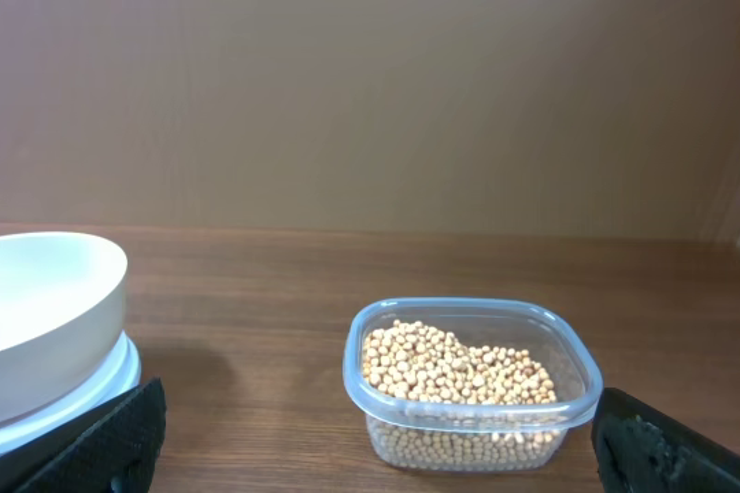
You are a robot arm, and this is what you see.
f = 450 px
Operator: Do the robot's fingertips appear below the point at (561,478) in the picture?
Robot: no
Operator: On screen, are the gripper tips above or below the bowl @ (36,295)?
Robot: below
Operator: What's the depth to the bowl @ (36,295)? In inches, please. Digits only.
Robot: 14.0
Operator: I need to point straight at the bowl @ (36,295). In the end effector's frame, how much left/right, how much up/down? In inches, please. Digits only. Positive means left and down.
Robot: [+11.0, +4.4]
